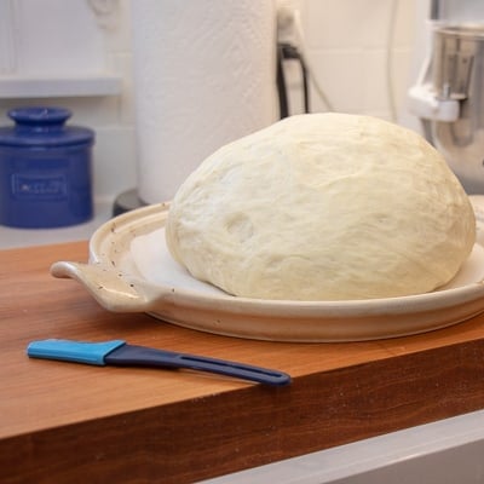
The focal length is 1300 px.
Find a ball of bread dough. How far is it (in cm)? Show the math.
Position in the image: (323, 212)
Edges: (168, 217), (471, 209)
Apparent size = √((471 − 168)² + (217 − 209)²) = 303 px
Physical size ≈ 22.8 cm
Distance = focal length × physical size ÷ apparent size = 1300 × 22.8 ÷ 303 = 97.8 cm
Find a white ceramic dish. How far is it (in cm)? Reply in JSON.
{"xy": [218, 312], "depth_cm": 91.7}
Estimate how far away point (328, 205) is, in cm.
96.0
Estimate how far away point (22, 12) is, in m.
1.454
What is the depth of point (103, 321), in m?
0.957
